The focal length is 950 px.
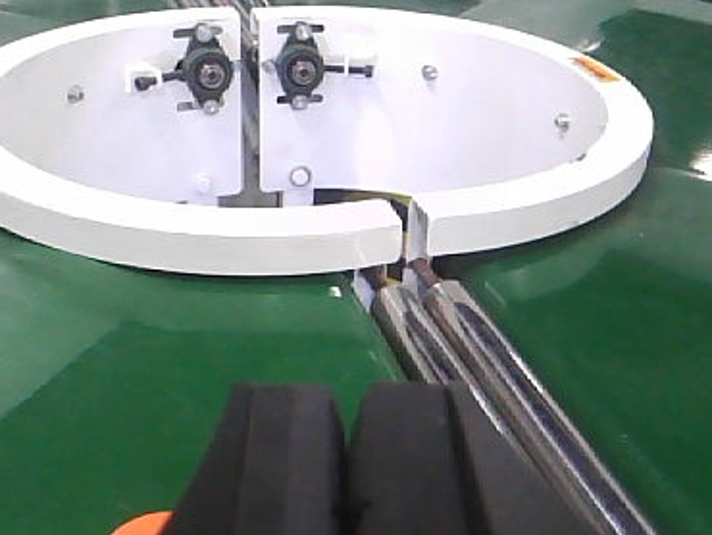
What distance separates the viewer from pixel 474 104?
1075mm

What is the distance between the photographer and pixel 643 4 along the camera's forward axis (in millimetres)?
1345

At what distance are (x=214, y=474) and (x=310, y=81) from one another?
1.025m

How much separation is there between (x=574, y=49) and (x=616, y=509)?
0.790 meters

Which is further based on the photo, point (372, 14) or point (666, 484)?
point (372, 14)

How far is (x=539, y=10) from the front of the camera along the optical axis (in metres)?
1.292

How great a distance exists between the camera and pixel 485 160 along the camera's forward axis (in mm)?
1079

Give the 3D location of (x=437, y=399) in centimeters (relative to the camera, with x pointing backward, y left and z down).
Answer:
(-11.7, -1.0, 1.6)

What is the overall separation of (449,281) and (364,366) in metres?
0.115

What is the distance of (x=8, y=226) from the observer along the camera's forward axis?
0.675 metres

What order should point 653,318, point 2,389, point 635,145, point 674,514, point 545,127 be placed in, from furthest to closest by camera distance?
point 545,127, point 635,145, point 653,318, point 2,389, point 674,514

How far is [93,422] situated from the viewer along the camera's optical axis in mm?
514

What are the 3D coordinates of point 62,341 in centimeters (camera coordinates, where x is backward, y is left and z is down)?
(-57.4, 17.5, 4.4)

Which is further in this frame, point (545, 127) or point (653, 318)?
point (545, 127)

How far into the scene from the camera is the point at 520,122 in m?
1.030

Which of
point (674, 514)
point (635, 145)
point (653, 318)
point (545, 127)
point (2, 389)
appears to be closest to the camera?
point (674, 514)

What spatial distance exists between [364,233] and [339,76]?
51.6 cm

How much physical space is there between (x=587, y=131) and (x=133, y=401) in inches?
21.37

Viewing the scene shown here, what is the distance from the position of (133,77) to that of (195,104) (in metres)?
0.084

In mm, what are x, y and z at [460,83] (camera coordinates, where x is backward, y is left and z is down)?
(-1078, -120, -211)

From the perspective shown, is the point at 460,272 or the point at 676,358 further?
the point at 460,272

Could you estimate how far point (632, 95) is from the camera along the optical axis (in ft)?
2.895

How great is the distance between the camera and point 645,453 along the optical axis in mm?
516
